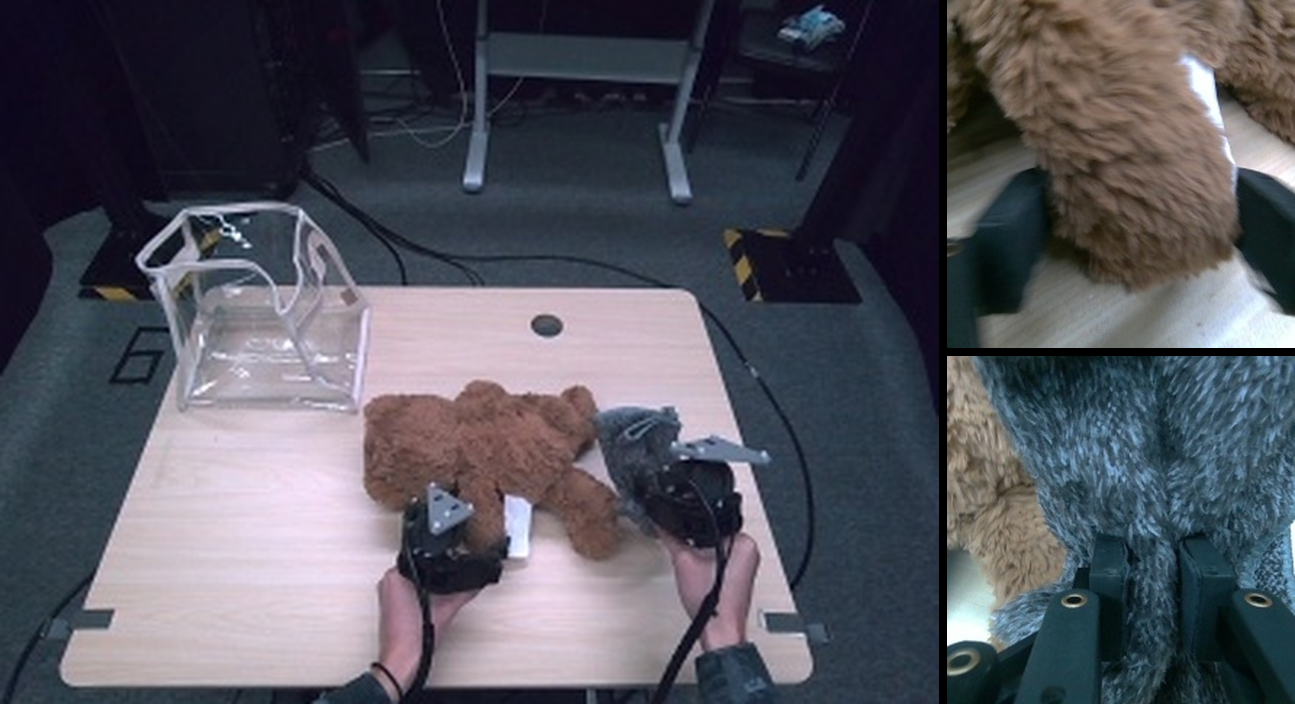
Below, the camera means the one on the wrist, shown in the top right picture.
Depth estimate for pixel (996, 282), please.
Options: 6.8 cm | 32.5 cm | 14.9 cm
6.8 cm
In this picture, how far from the camera is pixel (1178, 200)?
Options: 7.8 cm | 15.9 cm | 22.6 cm | 11.2 cm
7.8 cm
Pixel (1114, 315) is how far from pixel (1276, 55)?
Options: 20.4 cm | 12.8 cm
12.8 cm
